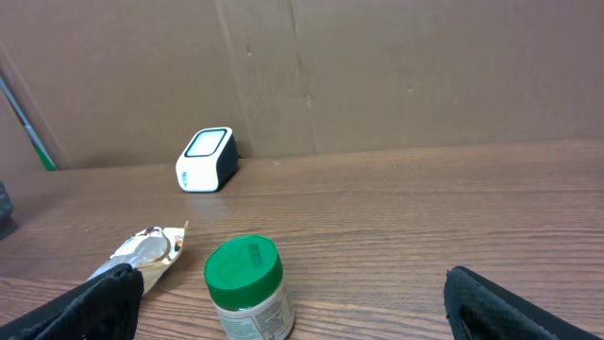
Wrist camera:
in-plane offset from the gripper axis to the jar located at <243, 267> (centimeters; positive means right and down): (-5, 11)
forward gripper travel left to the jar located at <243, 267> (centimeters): 13
